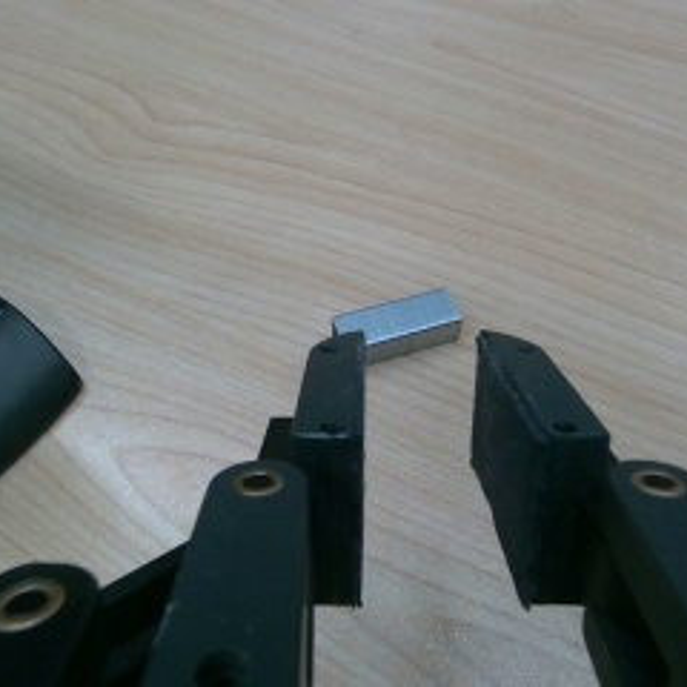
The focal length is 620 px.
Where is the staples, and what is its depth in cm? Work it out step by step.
Position in the image: (399, 322)
Edge pixels: (391, 300), (405, 353)
Span in the image = sqrt((405 - 391)**2 + (353 - 300)**2) = 55 px
Actual span ~ 1.5 cm
Distance from the camera = focal length * actual span / span in the image = 620 * 1.5 / 55 = 16.9 cm
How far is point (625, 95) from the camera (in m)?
0.259
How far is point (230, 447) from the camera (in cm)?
16.0
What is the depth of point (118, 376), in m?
0.172
